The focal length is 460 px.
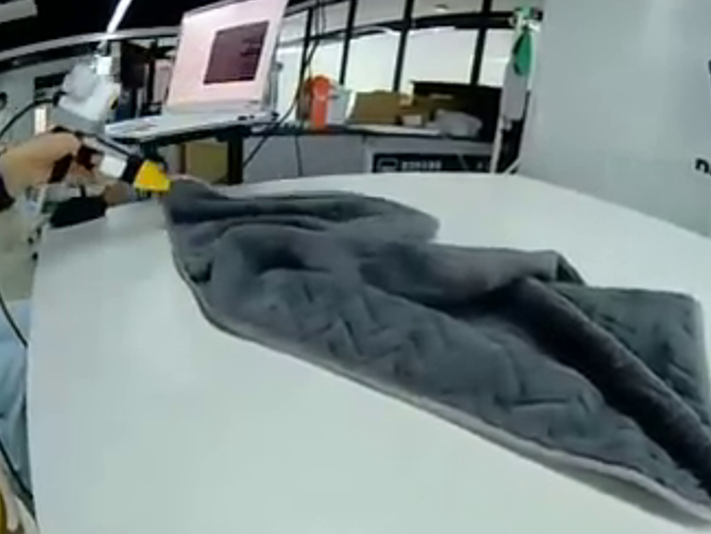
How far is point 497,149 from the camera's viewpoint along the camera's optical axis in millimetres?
2783

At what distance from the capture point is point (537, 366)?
0.241 m

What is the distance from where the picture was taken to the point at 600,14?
7.829 feet

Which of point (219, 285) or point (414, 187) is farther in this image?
point (414, 187)

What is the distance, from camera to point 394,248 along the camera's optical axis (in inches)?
13.25

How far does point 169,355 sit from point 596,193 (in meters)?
2.978

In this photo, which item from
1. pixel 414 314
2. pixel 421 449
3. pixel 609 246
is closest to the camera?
pixel 421 449

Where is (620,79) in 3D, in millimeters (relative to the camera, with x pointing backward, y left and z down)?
(-2419, -1570, -1281)

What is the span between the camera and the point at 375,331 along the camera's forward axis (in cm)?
26.8

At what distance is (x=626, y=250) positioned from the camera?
607 mm

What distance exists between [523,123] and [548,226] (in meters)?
2.585

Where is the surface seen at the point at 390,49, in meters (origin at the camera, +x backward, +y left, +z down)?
(-4.577, -0.257, -2.356)

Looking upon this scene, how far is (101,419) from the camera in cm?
22.3

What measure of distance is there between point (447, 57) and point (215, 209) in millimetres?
4103

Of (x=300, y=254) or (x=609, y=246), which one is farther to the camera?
(x=609, y=246)

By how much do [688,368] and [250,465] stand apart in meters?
0.257

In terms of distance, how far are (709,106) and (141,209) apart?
2933 mm

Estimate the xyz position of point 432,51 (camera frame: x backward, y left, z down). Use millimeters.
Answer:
(-4175, -635, -2156)

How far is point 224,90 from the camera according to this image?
825 millimetres

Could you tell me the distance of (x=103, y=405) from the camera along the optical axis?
9.21 inches

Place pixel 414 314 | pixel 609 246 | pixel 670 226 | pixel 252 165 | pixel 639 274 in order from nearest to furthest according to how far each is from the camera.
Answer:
pixel 414 314
pixel 639 274
pixel 609 246
pixel 670 226
pixel 252 165

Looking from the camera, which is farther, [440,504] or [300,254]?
[300,254]
